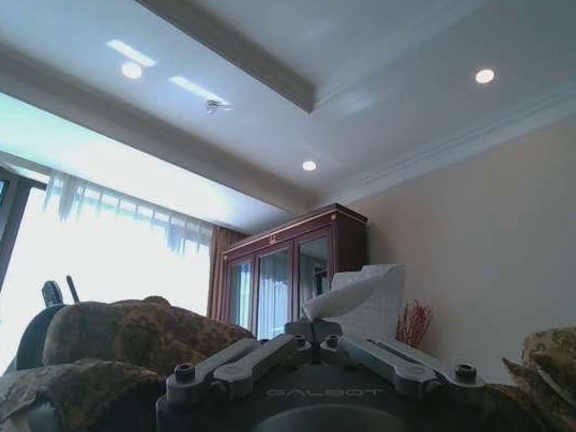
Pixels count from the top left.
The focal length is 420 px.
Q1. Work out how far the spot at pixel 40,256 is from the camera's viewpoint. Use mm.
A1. approximately 3154 millimetres

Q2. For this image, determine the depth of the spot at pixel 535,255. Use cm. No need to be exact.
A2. approximately 240 centimetres

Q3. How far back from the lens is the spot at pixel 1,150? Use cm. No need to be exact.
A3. approximately 301 centimetres

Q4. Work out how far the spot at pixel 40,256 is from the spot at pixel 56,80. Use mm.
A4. approximately 1334 millimetres

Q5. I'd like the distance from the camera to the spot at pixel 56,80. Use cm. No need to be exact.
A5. approximately 265 centimetres

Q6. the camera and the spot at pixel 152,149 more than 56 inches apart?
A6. yep

